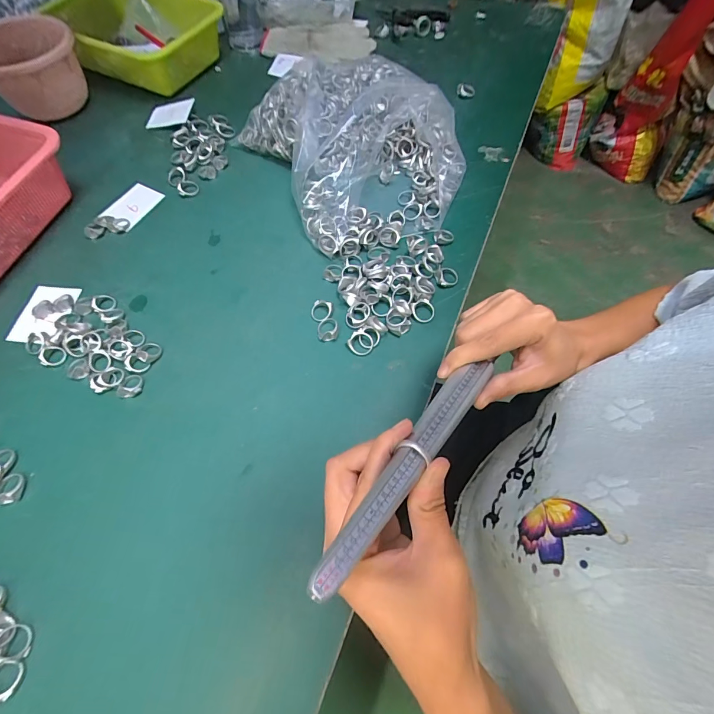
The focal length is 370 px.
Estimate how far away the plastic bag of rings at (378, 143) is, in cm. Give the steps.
Endpoints: (330, 64), (330, 255)
Real size ≈ 26.5 cm
Size in the image = 255 - 64 = 191 px
Depth = focal length · real size / size in the image = 370 · 26.5 / 191 = 51.3 cm
